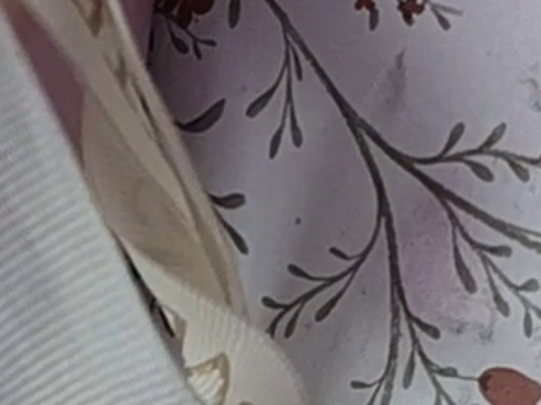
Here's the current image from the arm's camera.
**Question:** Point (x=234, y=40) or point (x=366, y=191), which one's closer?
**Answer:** point (x=366, y=191)

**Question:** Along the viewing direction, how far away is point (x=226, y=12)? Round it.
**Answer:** 11 cm

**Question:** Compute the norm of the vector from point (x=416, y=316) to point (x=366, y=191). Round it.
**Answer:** 2 cm

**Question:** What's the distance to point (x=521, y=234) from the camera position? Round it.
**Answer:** 7 cm

